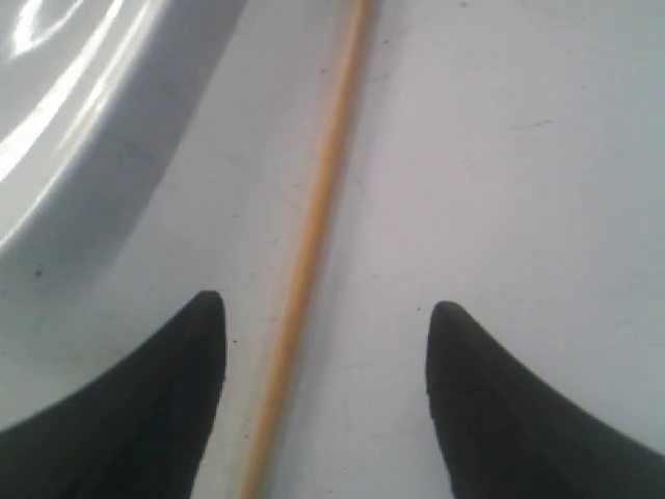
Input: Can you measure the single wooden chopstick at pixel x=317, y=208 to the surface at x=467, y=116?
a: 0.06 metres
b: 0.02 metres
c: 0.03 metres
Output: a: 0.06 metres
Input: From the camera, how far is the surface at x=204, y=147?
a: 0.06 metres
b: 0.10 metres
c: 0.17 metres
Output: c: 0.17 metres
Input: How far back from the lens is the single wooden chopstick at pixel x=317, y=208?
a: 0.24 metres
b: 0.17 metres
Output: b: 0.17 metres
Input: Let me know the depth of the surface at x=467, y=116.
a: 0.11 metres
b: 0.17 metres
Output: b: 0.17 metres
Input: Checking: how far is the surface at x=548, y=438 from the surface at x=159, y=296?
a: 0.06 metres
b: 0.12 metres
Output: b: 0.12 metres
